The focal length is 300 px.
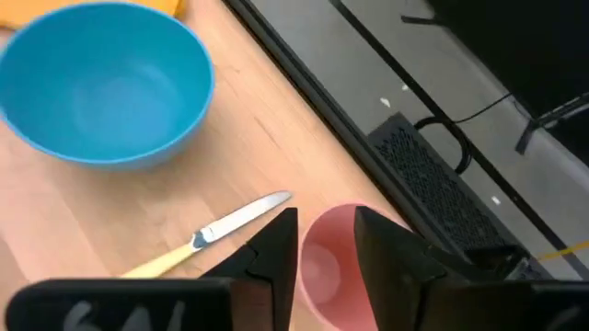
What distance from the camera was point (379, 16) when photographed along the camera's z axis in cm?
175.1

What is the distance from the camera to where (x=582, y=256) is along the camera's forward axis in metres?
1.416

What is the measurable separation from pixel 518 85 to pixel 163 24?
1903mm

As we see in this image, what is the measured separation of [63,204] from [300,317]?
226 millimetres

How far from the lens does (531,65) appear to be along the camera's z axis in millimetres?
1488

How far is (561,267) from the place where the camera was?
136.5 centimetres

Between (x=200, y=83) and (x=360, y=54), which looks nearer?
(x=200, y=83)

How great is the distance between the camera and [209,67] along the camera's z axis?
0.243 metres

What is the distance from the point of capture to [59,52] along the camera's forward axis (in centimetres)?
24.1

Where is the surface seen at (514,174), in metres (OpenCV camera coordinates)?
(1.149, 0.039, 1.538)

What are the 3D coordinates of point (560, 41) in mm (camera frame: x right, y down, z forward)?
(1228, -581, 1359)

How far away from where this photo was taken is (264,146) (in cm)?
31.4

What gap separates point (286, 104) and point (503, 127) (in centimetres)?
176.6

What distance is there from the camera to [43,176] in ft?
0.831

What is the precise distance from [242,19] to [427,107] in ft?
4.779

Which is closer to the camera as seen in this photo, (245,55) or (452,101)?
(245,55)

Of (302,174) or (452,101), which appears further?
(452,101)

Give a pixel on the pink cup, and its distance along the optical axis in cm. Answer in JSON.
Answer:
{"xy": [333, 267], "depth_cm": 28.1}
